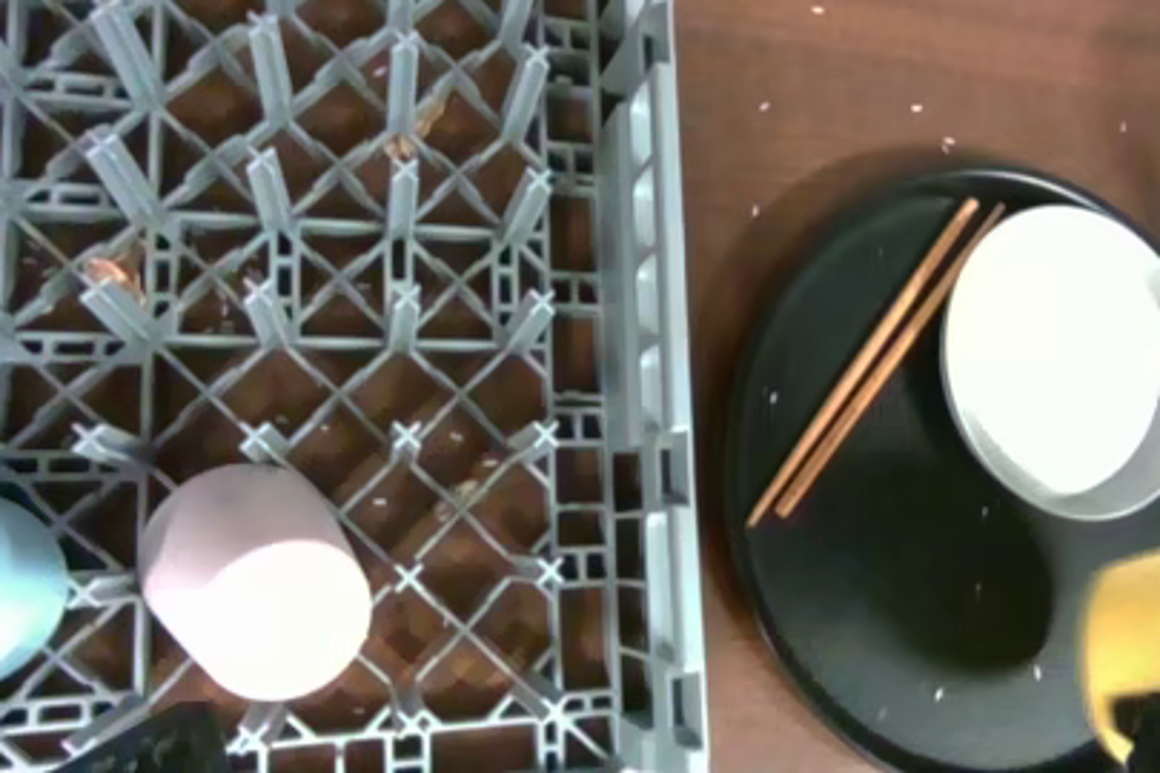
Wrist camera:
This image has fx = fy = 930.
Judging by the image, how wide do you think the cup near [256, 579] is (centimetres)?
Something like 8.8 cm.
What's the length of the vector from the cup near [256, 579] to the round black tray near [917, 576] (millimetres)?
approx 341 mm
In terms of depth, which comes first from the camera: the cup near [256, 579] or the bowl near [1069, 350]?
The nearer one is the cup.
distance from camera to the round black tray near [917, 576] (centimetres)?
Approximately 51.4 cm.
